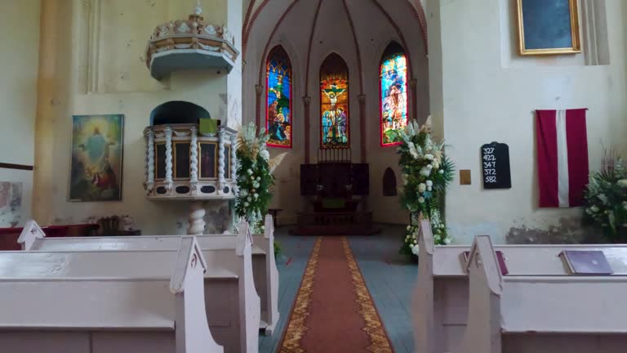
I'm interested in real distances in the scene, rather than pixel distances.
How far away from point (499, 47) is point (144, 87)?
22.5ft

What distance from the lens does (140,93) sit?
718cm

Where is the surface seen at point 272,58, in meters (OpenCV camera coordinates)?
(-1.67, -4.78, 14.70)

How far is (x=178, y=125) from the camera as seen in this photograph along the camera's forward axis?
5.75 meters

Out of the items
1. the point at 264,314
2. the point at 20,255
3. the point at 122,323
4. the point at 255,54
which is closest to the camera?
the point at 122,323

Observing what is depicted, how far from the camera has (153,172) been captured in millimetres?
5785

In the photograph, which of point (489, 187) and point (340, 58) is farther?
point (340, 58)

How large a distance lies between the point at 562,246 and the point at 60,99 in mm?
8621

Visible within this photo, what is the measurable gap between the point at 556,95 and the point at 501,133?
3.98 feet

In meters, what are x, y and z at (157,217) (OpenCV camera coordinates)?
(-3.02, 0.80, 7.01)

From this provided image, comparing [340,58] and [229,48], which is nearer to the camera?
[229,48]

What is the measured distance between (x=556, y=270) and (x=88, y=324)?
2833 millimetres

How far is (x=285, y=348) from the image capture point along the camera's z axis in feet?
10.2

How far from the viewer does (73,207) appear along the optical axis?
7.14m

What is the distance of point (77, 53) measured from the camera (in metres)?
7.39

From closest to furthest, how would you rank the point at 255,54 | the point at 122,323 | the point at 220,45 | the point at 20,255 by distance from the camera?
the point at 122,323 → the point at 20,255 → the point at 220,45 → the point at 255,54

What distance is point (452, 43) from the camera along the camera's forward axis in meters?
6.71

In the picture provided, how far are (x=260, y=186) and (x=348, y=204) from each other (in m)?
6.26

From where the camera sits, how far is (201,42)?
19.6ft

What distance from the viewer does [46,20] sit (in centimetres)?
756

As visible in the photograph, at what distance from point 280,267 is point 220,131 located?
103 inches

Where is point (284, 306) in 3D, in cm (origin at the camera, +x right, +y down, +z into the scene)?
(-35, 155, 435)

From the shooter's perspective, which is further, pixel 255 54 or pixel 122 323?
pixel 255 54
